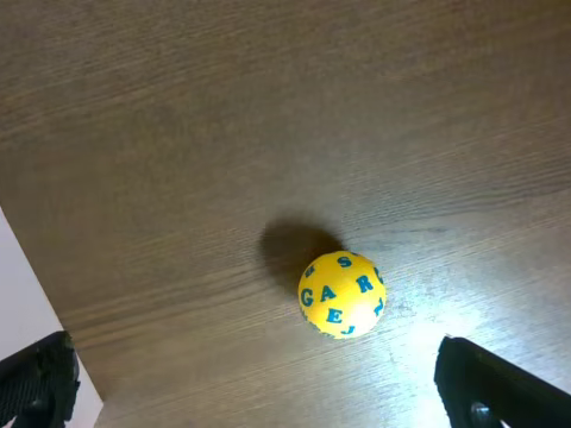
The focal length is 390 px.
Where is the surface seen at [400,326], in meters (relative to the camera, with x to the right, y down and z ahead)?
(0.101, 0.100, 0.349)

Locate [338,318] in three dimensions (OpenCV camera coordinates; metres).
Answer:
(0.036, 0.072, 0.269)

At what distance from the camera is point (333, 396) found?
0.350m

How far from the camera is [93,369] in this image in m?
0.310

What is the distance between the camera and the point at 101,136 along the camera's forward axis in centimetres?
28.2

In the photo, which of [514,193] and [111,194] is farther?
[514,193]

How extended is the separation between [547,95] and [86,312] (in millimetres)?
424

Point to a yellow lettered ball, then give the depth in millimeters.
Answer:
(343, 295), 268 millimeters

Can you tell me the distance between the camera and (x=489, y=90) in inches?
12.90

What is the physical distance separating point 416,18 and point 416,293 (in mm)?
227

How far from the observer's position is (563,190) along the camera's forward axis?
1.162ft

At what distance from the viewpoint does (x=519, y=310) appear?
0.367 metres

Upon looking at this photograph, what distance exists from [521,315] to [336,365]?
17.9 centimetres

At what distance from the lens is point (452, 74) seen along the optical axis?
1.051 feet

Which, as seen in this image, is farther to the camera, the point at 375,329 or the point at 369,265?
the point at 375,329

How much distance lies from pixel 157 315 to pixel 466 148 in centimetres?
29.3

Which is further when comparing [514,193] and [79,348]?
[514,193]

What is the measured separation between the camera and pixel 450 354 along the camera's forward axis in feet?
0.305
